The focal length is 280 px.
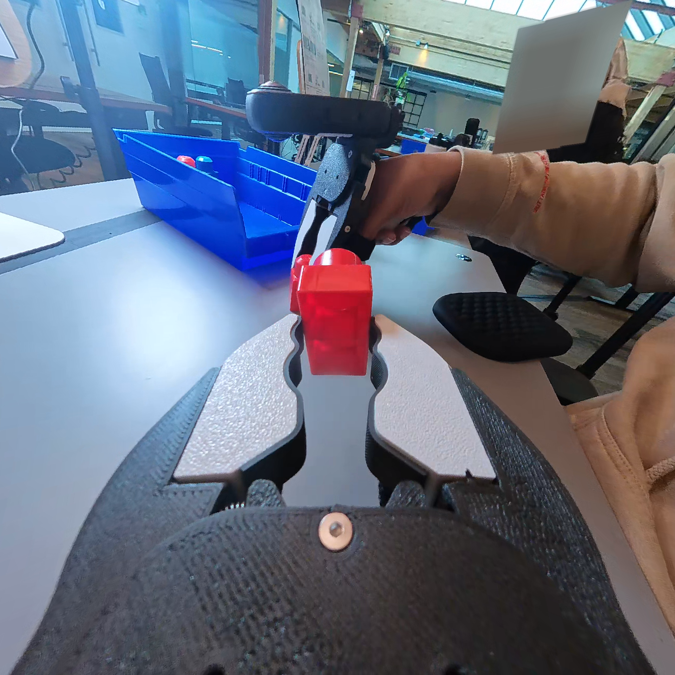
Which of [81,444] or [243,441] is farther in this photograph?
[81,444]

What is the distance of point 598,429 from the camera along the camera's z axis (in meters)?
0.263

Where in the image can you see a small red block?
[295, 280]

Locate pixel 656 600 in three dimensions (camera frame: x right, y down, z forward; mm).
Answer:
(187, 154, 166)

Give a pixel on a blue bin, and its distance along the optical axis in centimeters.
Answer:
[190,190], 35.2 centimeters

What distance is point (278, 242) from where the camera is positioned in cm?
37.0

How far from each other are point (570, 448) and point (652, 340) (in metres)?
0.149

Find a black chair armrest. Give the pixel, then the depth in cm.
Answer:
(500, 325), 35.4 cm

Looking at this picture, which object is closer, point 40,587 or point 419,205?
point 40,587

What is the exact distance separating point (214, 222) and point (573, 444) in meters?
0.441

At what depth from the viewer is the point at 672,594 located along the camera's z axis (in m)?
0.171

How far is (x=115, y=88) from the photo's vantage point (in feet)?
13.197

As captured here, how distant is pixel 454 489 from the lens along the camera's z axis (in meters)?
0.061

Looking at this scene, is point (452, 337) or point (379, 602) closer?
point (379, 602)

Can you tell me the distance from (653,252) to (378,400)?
0.382 metres

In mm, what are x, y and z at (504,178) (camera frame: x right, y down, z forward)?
(161, -154, 274)

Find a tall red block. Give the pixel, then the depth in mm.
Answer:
(336, 328), 128 mm

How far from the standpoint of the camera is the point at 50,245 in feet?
1.064

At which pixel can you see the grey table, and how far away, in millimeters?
[109,328], 247 millimeters

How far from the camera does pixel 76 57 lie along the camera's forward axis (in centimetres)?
51.2

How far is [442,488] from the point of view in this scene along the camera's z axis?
62 millimetres

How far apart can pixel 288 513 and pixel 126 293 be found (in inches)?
12.72
